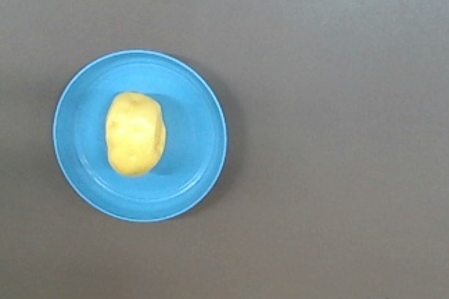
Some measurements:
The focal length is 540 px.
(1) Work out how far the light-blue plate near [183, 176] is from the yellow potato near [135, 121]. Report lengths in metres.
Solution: ~0.098 m
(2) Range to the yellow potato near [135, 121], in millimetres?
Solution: ~561 mm
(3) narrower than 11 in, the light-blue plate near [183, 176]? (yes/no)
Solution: yes
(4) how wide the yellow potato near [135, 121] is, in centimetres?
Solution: ~6.3 cm
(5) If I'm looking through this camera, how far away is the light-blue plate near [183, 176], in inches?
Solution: ~24.4 in
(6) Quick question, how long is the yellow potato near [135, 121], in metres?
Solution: ~0.090 m
